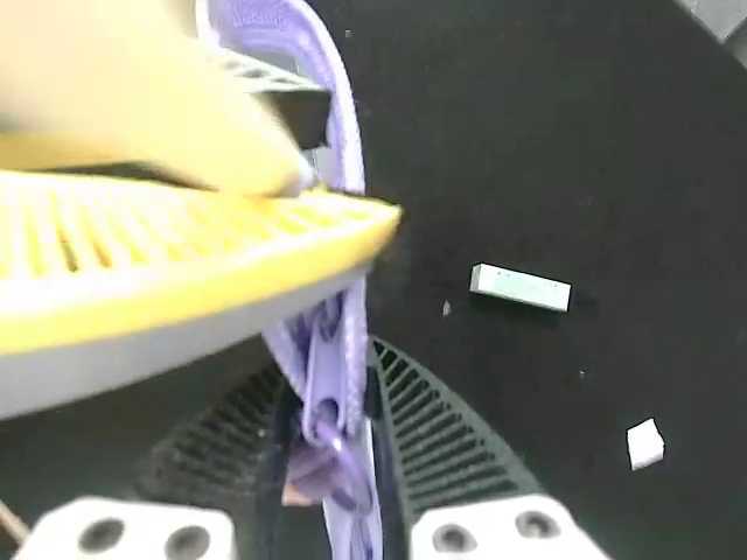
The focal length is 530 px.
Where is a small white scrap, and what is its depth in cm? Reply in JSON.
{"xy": [644, 438], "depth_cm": 33.5}
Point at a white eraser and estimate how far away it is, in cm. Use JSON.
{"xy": [491, 280], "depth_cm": 32.4}
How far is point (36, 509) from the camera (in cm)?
27.3
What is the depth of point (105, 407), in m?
0.287
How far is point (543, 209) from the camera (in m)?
0.350
